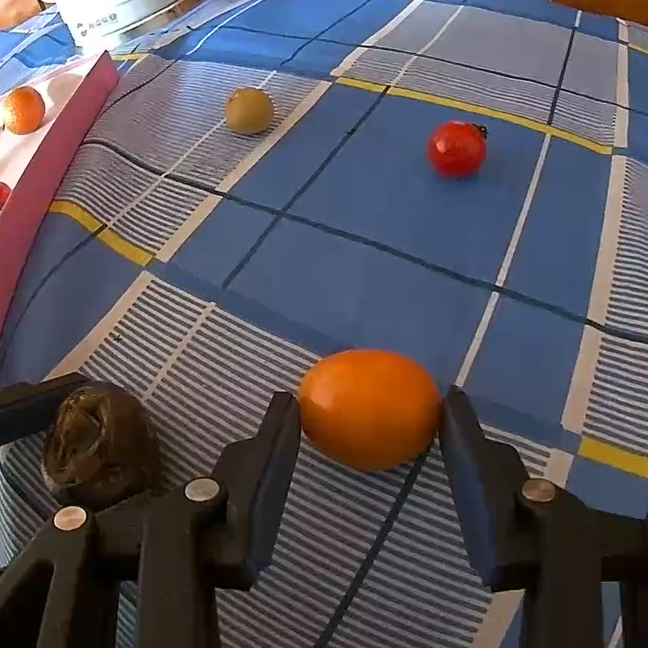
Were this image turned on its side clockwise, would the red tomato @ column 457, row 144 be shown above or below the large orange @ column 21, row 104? below
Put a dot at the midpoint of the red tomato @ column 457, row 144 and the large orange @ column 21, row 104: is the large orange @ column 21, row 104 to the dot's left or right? left
